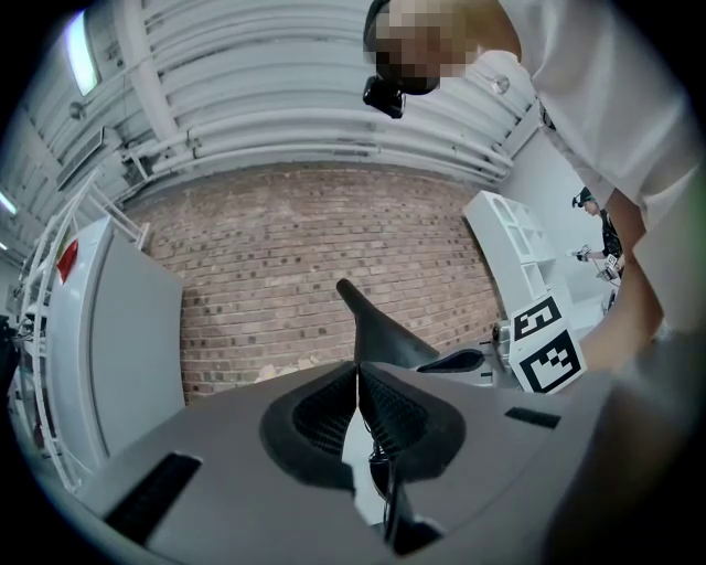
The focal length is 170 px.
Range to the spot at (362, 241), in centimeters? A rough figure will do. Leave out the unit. 104
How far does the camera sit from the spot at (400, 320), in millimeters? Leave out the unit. 907
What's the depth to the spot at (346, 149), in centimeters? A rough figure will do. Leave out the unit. 119
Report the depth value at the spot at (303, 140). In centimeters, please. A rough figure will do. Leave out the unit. 104
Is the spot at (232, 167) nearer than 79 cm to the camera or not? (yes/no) no
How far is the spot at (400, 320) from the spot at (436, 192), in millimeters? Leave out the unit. 1314
